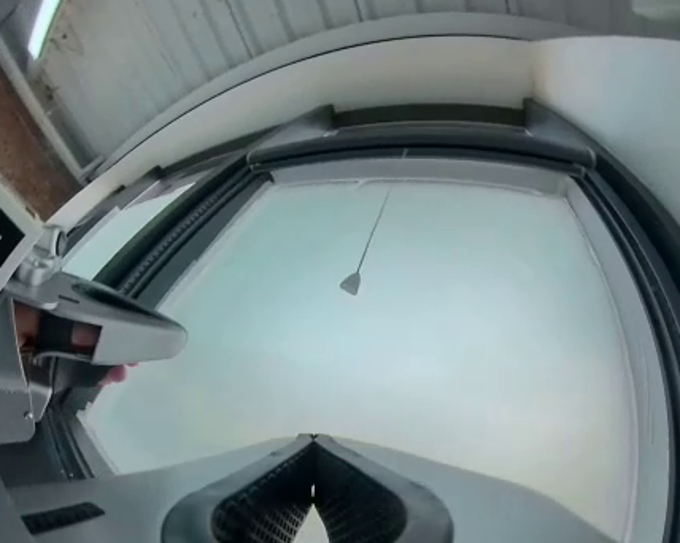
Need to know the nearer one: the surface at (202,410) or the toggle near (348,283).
Closer: the surface at (202,410)
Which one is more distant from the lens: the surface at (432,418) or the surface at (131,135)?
The surface at (131,135) is the more distant one.
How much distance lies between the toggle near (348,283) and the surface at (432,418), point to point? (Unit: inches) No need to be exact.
Just about 8 in.
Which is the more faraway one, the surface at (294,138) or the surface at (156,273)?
The surface at (294,138) is more distant.
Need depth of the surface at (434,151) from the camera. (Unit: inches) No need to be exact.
Depth: 19 in.
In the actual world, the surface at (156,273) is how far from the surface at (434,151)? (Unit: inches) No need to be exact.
Around 24 in, point to point.
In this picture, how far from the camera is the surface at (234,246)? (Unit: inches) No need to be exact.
It's roughly 20 in from the lens.
